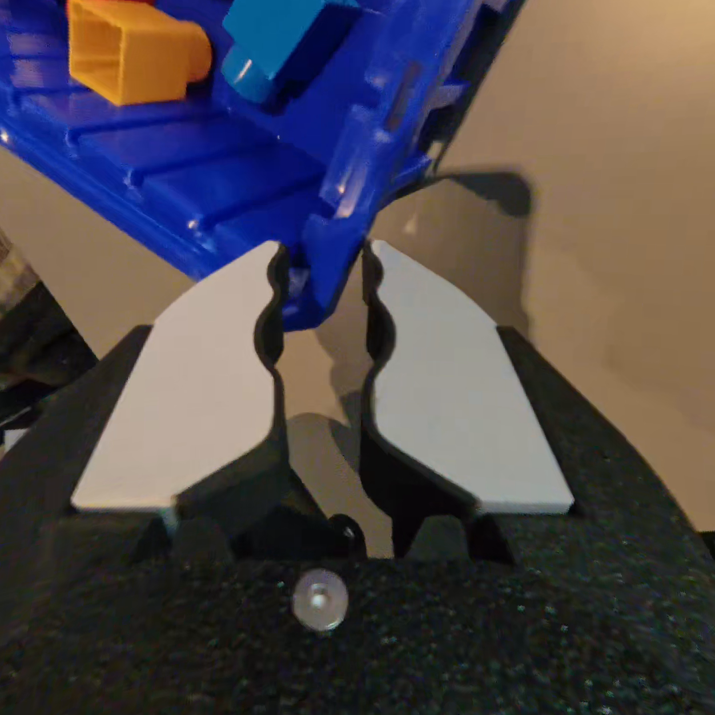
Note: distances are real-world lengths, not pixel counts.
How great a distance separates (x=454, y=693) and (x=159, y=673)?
0.028 meters

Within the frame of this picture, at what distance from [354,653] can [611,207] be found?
7.16 inches

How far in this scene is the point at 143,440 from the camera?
71 mm

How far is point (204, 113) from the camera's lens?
0.195 m

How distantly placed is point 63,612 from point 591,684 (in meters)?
0.053

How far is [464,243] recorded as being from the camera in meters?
0.207

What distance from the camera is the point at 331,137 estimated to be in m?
0.194

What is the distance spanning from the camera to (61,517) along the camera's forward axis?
0.061m

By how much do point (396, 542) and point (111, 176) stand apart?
0.264 metres

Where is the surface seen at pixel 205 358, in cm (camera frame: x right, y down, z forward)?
(-2.8, 0.0, 8.4)

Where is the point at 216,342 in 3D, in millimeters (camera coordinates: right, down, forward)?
(-28, -4, 88)

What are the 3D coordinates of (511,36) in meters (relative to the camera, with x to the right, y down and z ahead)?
(0.057, -0.120, 0.159)

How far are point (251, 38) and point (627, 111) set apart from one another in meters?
0.142

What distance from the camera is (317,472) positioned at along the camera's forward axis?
0.328 m

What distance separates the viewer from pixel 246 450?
70 millimetres

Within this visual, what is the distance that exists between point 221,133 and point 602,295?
17.7 cm

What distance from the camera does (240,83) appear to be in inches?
6.90

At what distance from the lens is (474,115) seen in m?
0.177
